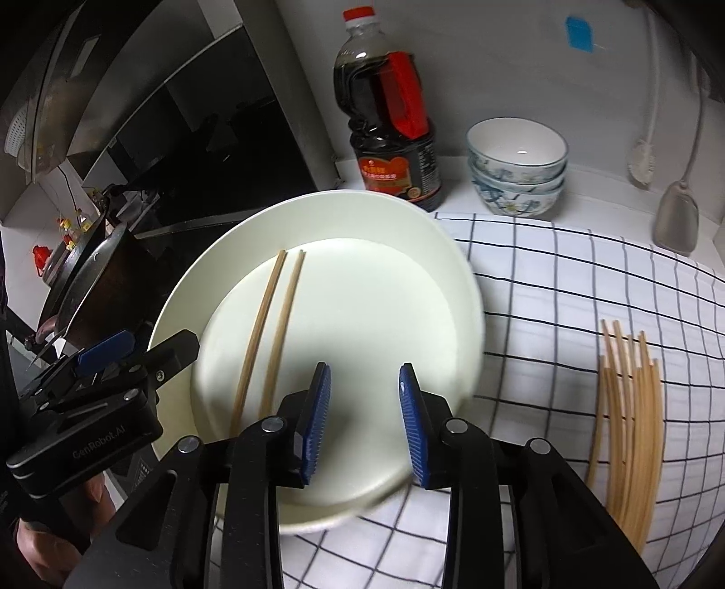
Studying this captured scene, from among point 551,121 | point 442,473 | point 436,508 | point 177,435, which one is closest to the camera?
point 442,473

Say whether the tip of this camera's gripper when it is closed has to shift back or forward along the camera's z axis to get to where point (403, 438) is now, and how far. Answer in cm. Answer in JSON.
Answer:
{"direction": "forward", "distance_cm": 4.7}

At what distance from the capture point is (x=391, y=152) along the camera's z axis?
26.0 cm

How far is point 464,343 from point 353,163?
34.3 cm

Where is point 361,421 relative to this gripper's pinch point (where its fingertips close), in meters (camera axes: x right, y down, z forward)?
(-0.003, 0.045, 0.063)

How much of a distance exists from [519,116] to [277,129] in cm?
31.1

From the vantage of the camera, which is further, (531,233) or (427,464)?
(531,233)

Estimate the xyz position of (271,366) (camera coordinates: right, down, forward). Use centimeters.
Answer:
(-8.2, 5.1, 23.3)

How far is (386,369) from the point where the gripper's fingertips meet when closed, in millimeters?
83

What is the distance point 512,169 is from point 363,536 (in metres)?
0.338

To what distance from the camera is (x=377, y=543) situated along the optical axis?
0.495 ft

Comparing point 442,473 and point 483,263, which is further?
point 483,263

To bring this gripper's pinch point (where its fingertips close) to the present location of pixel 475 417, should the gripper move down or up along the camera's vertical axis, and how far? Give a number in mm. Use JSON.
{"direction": "down", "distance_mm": 46}

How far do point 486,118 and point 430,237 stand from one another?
227mm

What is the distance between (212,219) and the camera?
48.6cm

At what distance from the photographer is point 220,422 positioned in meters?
0.213

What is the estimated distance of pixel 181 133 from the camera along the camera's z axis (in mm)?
316

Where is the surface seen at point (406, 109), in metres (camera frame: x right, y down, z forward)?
(0.042, -0.195, 0.220)

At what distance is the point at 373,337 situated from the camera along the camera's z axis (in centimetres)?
22.8

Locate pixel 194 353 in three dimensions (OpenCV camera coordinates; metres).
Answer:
(-0.095, 0.025, 0.135)

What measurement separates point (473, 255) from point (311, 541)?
0.299 m

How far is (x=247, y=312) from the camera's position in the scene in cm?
27.8

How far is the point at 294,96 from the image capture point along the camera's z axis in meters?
0.275

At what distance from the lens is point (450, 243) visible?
0.599 ft

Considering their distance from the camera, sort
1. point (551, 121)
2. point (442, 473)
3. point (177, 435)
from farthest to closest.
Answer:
point (551, 121)
point (177, 435)
point (442, 473)

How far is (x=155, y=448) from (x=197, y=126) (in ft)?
1.395

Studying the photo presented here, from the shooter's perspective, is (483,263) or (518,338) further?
(483,263)
